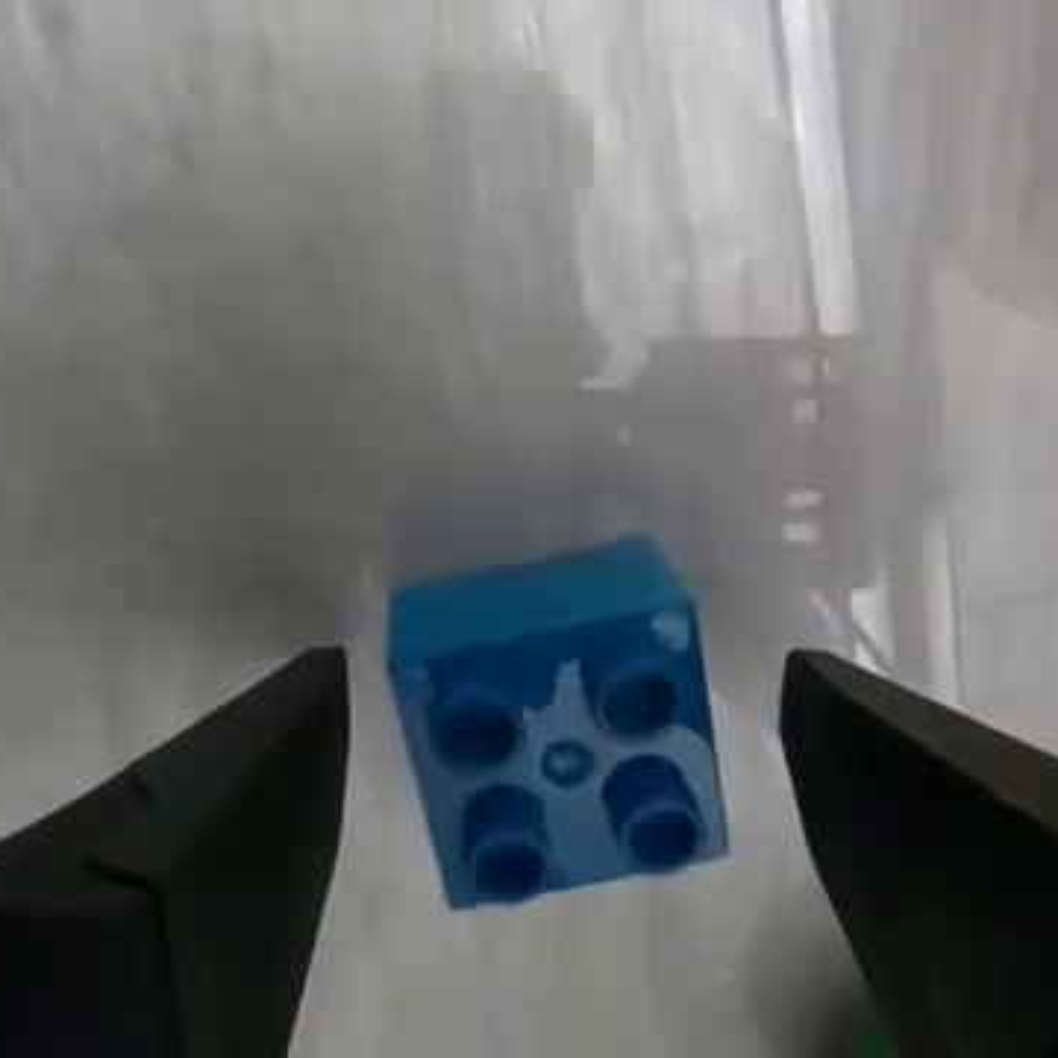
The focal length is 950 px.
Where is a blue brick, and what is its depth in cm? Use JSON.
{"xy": [545, 659], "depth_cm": 9.8}
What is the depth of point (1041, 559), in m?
0.12
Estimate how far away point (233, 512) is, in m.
0.11
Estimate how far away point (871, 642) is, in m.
0.12
